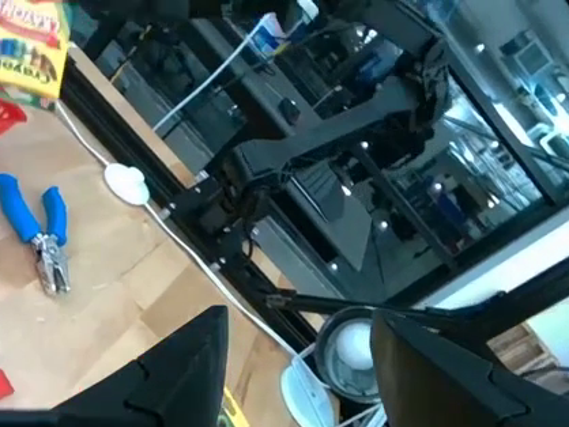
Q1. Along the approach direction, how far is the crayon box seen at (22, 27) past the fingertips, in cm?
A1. 31.9 centimetres

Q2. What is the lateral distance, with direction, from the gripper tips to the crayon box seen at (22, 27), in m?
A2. left by 0.213 metres

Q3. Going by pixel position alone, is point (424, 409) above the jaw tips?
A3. no

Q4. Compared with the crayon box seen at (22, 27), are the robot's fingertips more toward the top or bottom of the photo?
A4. bottom

